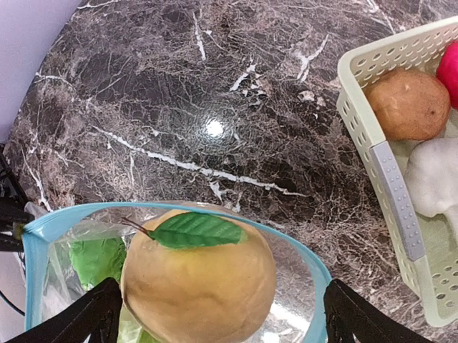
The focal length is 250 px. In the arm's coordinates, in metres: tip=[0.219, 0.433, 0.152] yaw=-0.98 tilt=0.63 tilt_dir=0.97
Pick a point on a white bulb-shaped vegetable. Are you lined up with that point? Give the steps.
White bulb-shaped vegetable: at (431, 173)
Going straight down, the gripper lands at: (223, 296)
Gap right in the picture ≈ 0.157 m
Gap up in the picture ≈ 0.058 m
Picture right, in the arm's axes = (cos(yaw), sin(yaw)) = (cos(-0.98), sin(-0.98)) = (0.557, -0.830)
Picture up, in the arm's axes = (-sin(yaw), cos(yaw)) = (0.830, 0.557)
Move = gap right × picture right + gap up × picture up = 0.157 × (0.557, -0.830) + 0.058 × (0.830, 0.557) = (0.136, -0.098) m
Target = tip + move = (0.219, 0.433) + (0.136, -0.098) = (0.355, 0.335) m
Length of the move = √(0.136² + (-0.098)²) = 0.168 m
Lined up (within 0.02 m)? 0.168 ≥ 0.02, so no
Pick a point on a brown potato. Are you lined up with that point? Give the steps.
Brown potato: at (409, 101)
Going straight down, the gripper lands at: (223, 296)
Gap right in the picture ≈ 0.131 m
Gap up in the picture ≈ 0.112 m
Picture right, in the arm's axes = (cos(yaw), sin(yaw)) = (cos(-0.98), sin(-0.98)) = (0.557, -0.830)
Picture up, in the arm's axes = (-sin(yaw), cos(yaw)) = (0.830, 0.557)
Move = gap right × picture right + gap up × picture up = 0.131 × (0.557, -0.830) + 0.112 × (0.830, 0.557) = (0.166, -0.046) m
Target = tip + move = (0.219, 0.433) + (0.166, -0.046) = (0.385, 0.387) m
Length of the move = √(0.166² + (-0.046)²) = 0.172 m
Lined up (within 0.02 m)? 0.172 ≥ 0.02, so no
